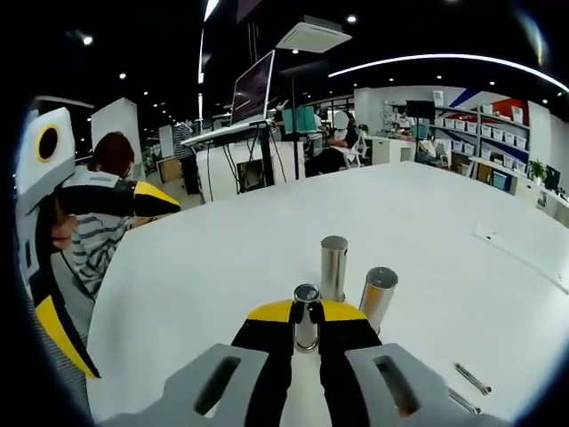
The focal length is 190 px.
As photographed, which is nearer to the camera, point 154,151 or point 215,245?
point 215,245

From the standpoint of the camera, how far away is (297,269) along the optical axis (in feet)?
0.67

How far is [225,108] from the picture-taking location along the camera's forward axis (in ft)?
14.23

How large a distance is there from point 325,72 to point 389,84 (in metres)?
4.40

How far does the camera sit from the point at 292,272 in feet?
0.65

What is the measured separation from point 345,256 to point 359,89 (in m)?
6.37

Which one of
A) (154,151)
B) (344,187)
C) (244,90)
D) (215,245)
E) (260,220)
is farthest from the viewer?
(154,151)

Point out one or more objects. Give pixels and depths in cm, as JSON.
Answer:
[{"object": "white table", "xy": [223, 268], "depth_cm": 20.7}, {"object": "short upright silver metal pin", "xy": [307, 307], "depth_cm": 10.0}]

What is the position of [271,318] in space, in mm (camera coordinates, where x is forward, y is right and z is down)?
(83, -12, 50)

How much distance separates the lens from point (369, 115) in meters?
4.74

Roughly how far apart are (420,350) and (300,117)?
176.8 cm

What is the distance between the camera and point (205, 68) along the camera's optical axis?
8.725 ft

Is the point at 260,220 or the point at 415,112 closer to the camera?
the point at 260,220

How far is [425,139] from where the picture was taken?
2742 mm

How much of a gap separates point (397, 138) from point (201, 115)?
4.90 meters

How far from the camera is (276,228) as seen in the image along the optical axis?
28.9 cm

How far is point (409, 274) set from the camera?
0.17 meters

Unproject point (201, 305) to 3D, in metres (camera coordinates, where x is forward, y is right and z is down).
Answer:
(0.155, -0.094, 0.088)
